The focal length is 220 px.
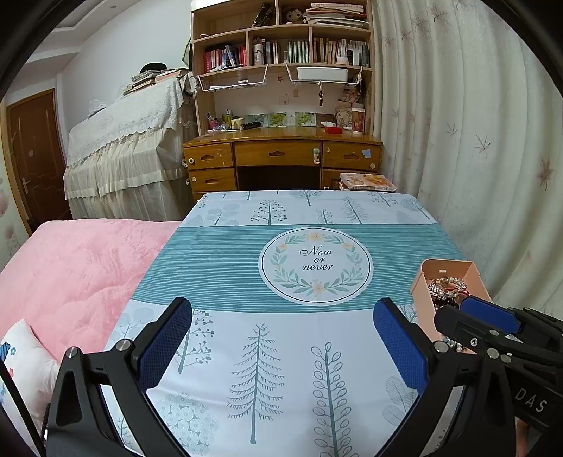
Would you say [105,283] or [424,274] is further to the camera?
[105,283]

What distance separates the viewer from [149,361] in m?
0.06

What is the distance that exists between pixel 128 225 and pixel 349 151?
115.7cm

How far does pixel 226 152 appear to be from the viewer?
116.4cm

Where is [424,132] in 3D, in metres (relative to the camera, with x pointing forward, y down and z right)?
(0.641, -0.421, 0.573)

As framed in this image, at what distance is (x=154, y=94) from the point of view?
1.06 m

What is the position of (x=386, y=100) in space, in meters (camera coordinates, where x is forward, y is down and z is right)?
(0.909, -0.762, 0.584)

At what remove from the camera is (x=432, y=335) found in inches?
7.99

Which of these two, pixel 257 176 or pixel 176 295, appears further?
pixel 257 176

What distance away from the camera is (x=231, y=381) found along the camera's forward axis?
0.21m

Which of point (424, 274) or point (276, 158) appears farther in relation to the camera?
point (276, 158)

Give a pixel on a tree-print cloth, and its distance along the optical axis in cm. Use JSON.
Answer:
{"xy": [264, 351], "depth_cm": 24.5}

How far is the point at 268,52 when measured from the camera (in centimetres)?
106.0

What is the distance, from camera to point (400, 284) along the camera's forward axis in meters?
0.32

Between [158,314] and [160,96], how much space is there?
1.46m

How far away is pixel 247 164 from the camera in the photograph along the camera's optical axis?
1.20 metres

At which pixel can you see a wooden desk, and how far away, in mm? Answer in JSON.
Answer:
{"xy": [282, 158], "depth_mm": 1157}

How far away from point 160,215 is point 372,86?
5.442ft

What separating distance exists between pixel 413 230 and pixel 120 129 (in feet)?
6.01

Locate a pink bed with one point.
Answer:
[70, 267]
